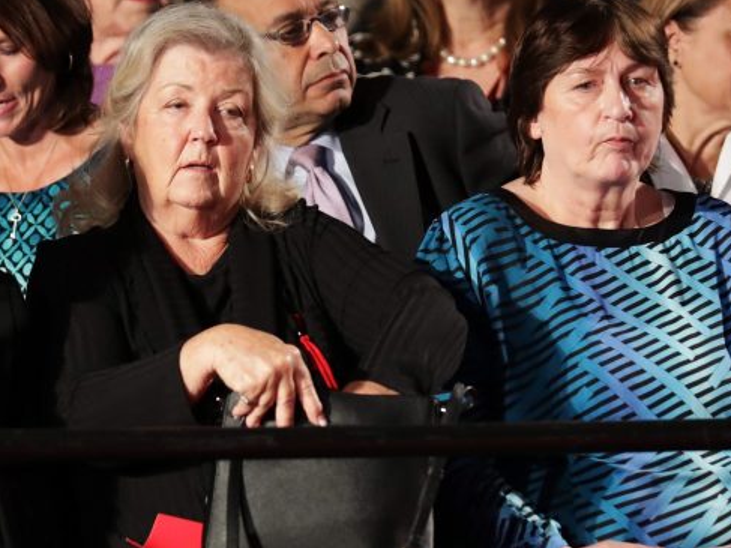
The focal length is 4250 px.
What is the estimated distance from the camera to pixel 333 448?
5.88m

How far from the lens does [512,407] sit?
25.1 feet

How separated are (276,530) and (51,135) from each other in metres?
2.67

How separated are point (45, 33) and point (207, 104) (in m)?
1.57

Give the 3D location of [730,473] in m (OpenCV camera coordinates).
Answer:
(0.65, 0.36, 7.58)

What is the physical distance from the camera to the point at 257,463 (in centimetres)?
660

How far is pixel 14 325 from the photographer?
23.8 feet

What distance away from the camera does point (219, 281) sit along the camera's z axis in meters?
7.50

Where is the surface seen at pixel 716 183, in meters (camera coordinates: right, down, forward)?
(0.80, -0.20, 9.65)

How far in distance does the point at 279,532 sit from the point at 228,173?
42.1 inches

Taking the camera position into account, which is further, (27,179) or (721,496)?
(27,179)

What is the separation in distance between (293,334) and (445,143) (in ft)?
7.11

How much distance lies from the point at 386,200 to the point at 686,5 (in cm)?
117

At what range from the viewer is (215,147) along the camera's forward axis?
7478 millimetres

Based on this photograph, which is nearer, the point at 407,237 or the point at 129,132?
the point at 129,132

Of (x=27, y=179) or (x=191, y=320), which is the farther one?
(x=27, y=179)

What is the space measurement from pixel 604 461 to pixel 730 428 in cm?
152

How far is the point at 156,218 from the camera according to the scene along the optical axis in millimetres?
7607

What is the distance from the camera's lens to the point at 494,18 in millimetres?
11155

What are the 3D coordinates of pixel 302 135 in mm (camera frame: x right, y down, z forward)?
(-143, -312, 9602)

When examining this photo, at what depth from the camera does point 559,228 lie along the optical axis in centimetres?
792
